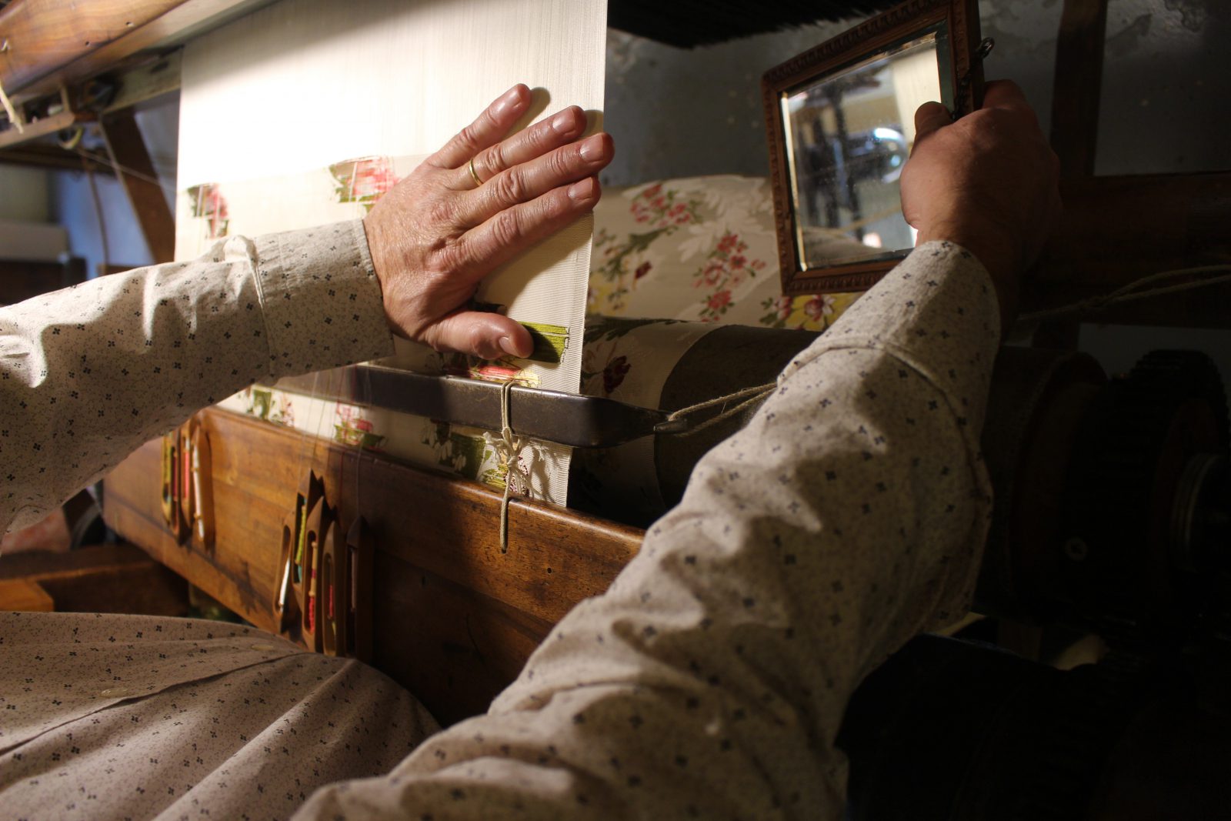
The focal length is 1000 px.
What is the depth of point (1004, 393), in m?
0.713
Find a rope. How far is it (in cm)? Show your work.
Position in the image: (726, 412)
Endpoints: (668, 421), (777, 387)
Size in the image = √((777 - 668)² + (421 - 387)²) = 114 px
Actual size ≈ 8.8 cm
Depth = focal length · actual size / size in the image = 1000 · 8.8 / 114 = 77.2 cm
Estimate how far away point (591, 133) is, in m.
0.819
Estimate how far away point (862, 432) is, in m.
0.577
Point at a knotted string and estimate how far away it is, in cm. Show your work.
Position in the image: (508, 461)
Endpoints: (508, 552), (510, 379)
Size in the image = √((510 - 508)² + (552 - 379)²) = 173 px
Actual size ≈ 14.8 cm
Depth = focal length · actual size / size in the image = 1000 · 14.8 / 173 = 85.5 cm
